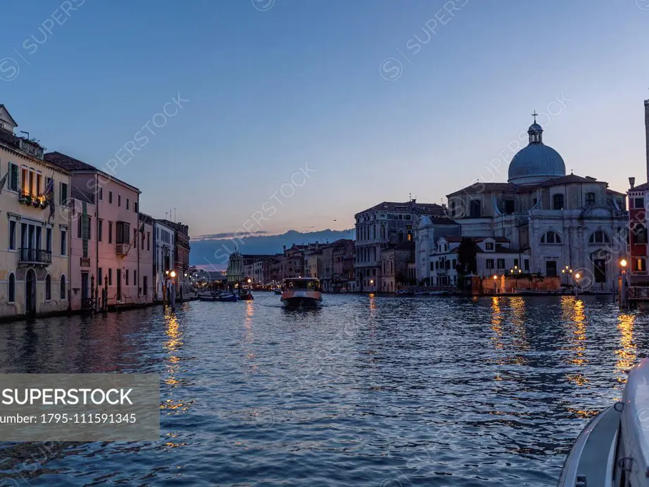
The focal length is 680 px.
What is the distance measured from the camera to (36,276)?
3321 centimetres

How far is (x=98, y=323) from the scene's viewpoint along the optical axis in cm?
3041

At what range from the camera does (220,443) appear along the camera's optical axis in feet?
26.6

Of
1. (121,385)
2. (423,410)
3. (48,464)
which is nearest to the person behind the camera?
(48,464)

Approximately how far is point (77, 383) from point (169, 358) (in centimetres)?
439

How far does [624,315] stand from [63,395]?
1184 inches

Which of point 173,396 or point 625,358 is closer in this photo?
point 173,396

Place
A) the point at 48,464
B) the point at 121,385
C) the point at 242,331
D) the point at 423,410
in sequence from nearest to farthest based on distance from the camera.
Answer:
1. the point at 48,464
2. the point at 423,410
3. the point at 121,385
4. the point at 242,331

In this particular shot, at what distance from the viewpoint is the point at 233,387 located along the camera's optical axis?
39.1ft

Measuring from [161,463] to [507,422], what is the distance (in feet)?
15.2

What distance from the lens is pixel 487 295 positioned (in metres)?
79.7

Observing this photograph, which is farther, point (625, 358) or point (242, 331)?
point (242, 331)

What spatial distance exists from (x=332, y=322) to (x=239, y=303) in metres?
38.9

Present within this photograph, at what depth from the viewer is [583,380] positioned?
12661 millimetres

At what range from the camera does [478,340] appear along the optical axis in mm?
21592

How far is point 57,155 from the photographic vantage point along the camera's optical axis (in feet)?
146

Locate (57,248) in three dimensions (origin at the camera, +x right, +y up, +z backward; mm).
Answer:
(-14305, -250, -36204)

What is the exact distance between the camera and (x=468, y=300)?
6442cm

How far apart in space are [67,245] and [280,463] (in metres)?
33.5

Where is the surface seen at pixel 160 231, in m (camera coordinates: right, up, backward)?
(-15.41, 1.10, -63.54)

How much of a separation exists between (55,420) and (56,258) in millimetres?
28869

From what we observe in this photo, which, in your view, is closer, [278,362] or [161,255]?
[278,362]

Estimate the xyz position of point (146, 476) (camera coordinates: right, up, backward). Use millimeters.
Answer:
(-1808, -2362, -6857)
